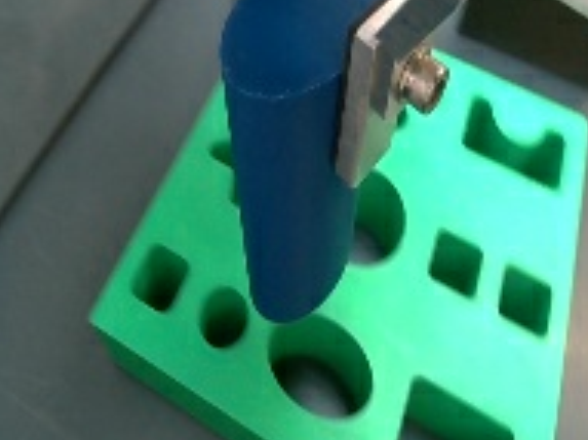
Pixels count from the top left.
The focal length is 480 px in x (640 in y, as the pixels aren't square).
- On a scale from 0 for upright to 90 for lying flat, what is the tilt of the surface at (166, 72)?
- 90 deg
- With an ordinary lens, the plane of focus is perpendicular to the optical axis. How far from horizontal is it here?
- 31 deg
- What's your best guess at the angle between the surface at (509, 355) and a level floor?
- 0 deg
